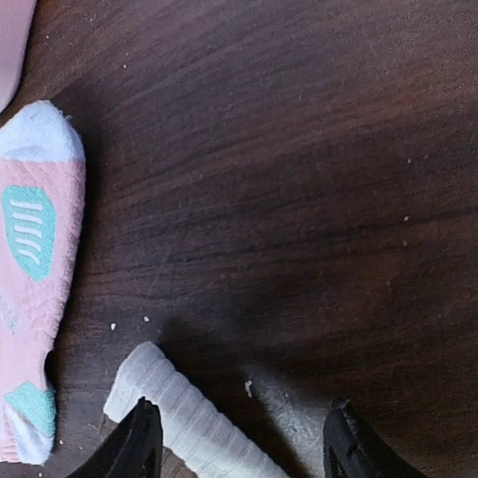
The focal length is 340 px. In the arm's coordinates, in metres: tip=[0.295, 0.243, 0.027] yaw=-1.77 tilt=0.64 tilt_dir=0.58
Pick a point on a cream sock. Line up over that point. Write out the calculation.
Cream sock: at (182, 412)
Spot straight below the gripper: (264, 396)
Offset right in the picture ≈ -0.023 m
Offset up in the picture ≈ -0.005 m
Picture right, in the arm's axes = (cos(yaw), sin(yaw)) = (cos(-1.77), sin(-1.77)) = (-0.198, -0.980)
Picture up, in the arm's axes = (-sin(yaw), cos(yaw)) = (0.980, -0.198)
Move = offset right · picture right + offset up · picture up = -0.023 · (-0.198, -0.980) + (-0.005) · (0.980, -0.198) = (0.000, 0.024) m
New position = tip + move = (0.295, 0.243) + (0.000, 0.024) = (0.295, 0.267) m
Length of the move = √(0.000² + 0.024²) = 0.024 m
Lined up before the move (within 0.02 m)? 0.024 ≥ 0.02, so no
